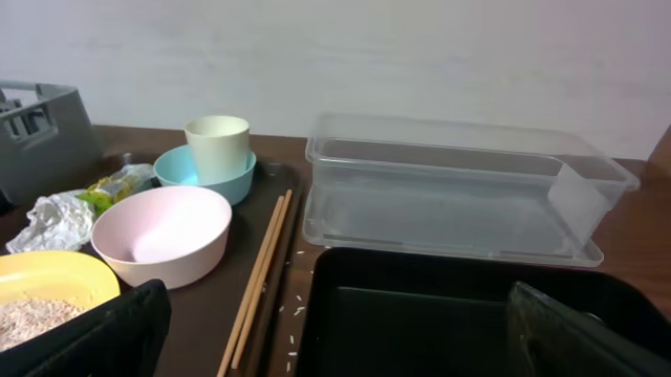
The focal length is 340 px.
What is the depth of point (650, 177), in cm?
55.6
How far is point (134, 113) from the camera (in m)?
0.607
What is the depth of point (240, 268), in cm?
32.9
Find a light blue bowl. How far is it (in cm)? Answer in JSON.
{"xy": [173, 165], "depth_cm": 42.4}
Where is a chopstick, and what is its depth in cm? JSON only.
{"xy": [287, 199], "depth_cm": 42.7}
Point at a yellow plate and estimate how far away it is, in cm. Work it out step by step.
Location: (49, 275)
Edges: (58, 298), (61, 251)
Span in the image = sqrt((61 - 58)^2 + (298 - 251)^2) = 47 px
True span: about 4.2 cm
Distance from the camera = focal length * true span / span in the image = 340 * 4.2 / 47 = 30.4 cm
